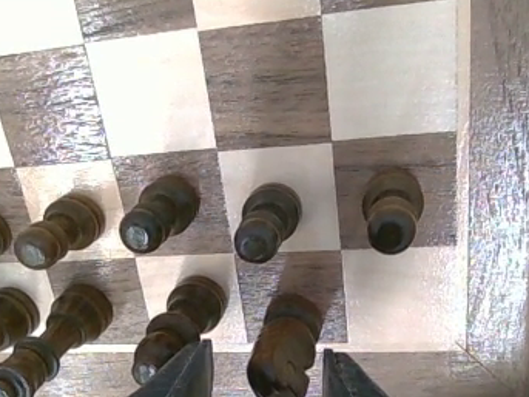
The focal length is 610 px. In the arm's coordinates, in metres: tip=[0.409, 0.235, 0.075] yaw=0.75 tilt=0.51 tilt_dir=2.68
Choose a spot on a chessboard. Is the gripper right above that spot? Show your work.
Chessboard: pixel (3, 68)
Going straight down, the gripper lands at: (264, 361)
Gap right in the image ≈ -0.077 m
Gap up in the image ≈ 0.066 m
Image right, in the arm's axes = (cos(yaw), sin(yaw)) = (cos(0.75), sin(0.75)) = (0.732, 0.682)
Image up, in the arm's axes = (-sin(yaw), cos(yaw)) = (-0.682, 0.732)
Move = gap right · image right + gap up · image up = -0.077 · (0.732, 0.682) + 0.066 · (-0.682, 0.732) = (-0.101, -0.004) m
Goal = tip + move = (0.409, 0.235) + (-0.101, -0.004) = (0.308, 0.231) m
Length of the move = √((-0.101)² + (-0.004)²) = 0.101 m
Lined up (within 0.02 m)? 0.101 ≥ 0.02, so no
